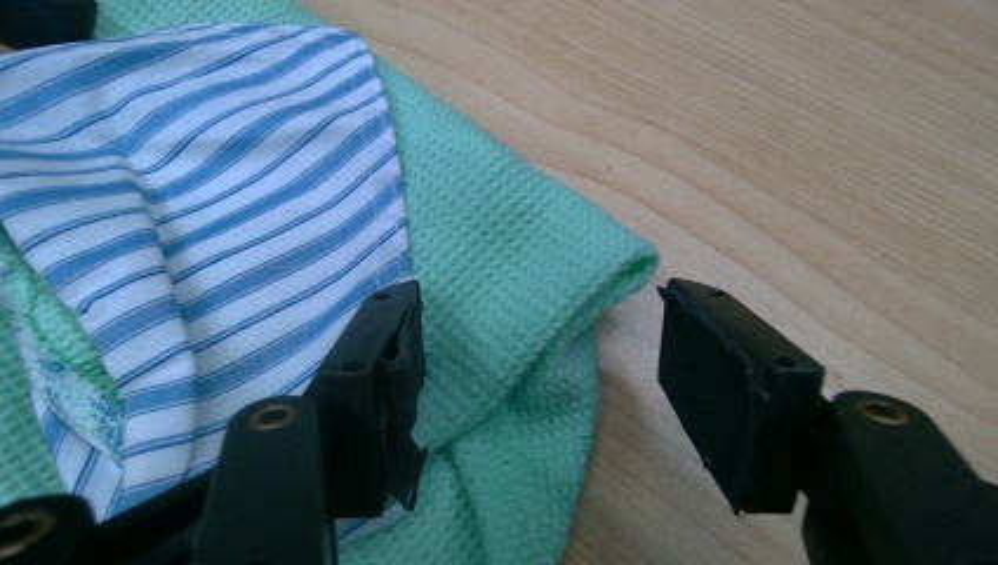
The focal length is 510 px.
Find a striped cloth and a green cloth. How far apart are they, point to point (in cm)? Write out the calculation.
Striped cloth: pixel (203, 205), depth: about 11.0 cm
Green cloth: pixel (528, 262), depth: about 9.6 cm
Offset in the image plane: about 7.0 cm
Depth offset = 11.0 - 9.6 = 1.4 cm
Total distance = sqrt(offset in the image plane^2 + depth offset^2) = sqrt(7.0^2 + 1.4^2) = 7.1 cm
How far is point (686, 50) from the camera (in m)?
0.162
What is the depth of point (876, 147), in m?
0.148
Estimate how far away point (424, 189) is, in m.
0.107
